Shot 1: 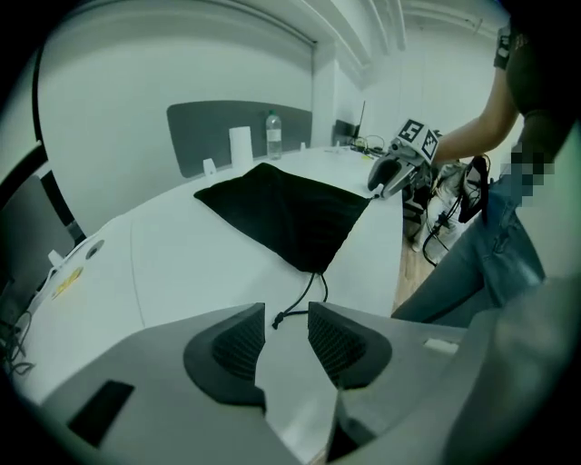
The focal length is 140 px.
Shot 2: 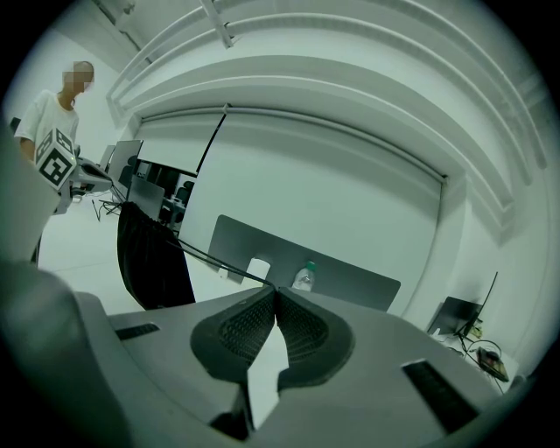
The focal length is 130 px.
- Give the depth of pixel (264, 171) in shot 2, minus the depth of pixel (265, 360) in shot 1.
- 0.679 metres.
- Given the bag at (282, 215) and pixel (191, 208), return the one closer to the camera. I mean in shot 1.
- The bag at (282, 215).
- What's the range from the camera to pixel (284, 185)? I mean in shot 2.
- 0.742 metres.
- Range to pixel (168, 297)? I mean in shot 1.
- 0.116 metres.
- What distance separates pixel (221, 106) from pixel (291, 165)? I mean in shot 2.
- 0.829 metres.
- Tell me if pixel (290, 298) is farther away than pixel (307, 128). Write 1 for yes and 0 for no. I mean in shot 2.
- 0
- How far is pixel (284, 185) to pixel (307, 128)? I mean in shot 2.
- 0.419 metres.
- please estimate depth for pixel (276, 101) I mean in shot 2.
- 0.689 metres.
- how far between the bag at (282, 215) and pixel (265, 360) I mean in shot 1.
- 0.190 metres.
